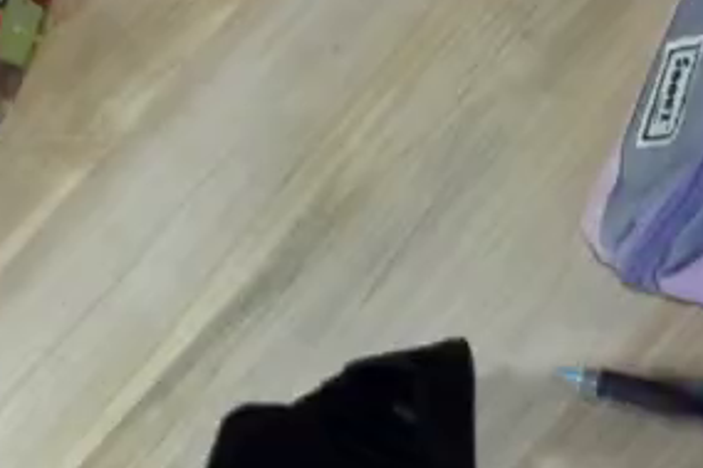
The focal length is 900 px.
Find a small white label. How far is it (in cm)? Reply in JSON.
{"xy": [684, 48], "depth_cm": 30.5}
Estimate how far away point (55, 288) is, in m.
0.402
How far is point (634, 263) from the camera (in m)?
0.318
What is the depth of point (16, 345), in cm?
40.1
